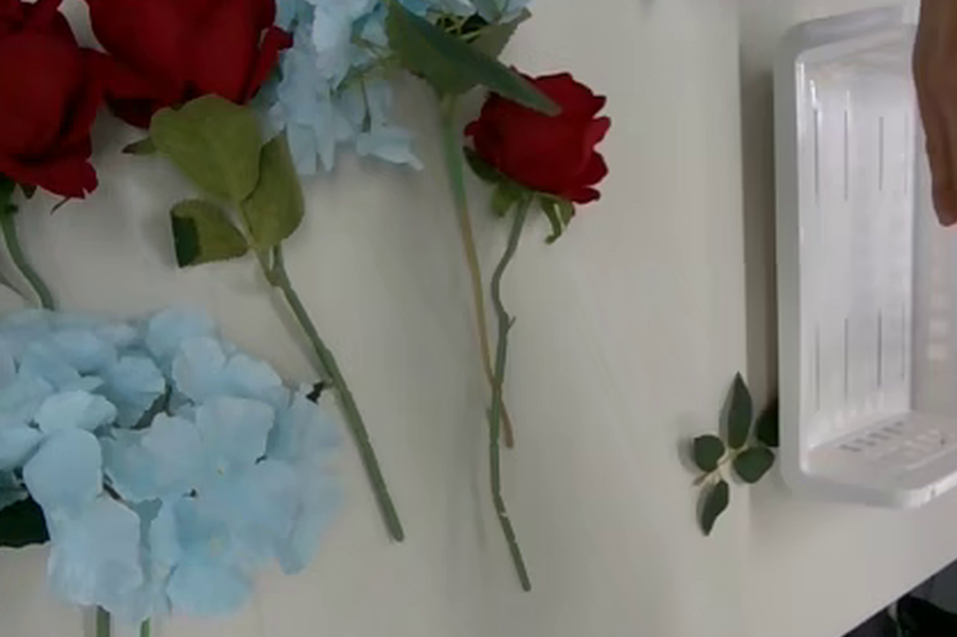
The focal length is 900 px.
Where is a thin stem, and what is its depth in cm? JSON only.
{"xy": [49, 301], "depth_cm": 38.4}
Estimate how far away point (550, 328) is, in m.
0.578
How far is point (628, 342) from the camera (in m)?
0.627
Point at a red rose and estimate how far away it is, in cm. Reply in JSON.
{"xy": [179, 26], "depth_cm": 34.9}
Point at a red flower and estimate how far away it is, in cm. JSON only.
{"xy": [42, 97], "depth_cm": 32.6}
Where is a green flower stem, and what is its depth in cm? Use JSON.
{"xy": [273, 269], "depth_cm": 44.6}
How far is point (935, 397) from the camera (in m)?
0.882
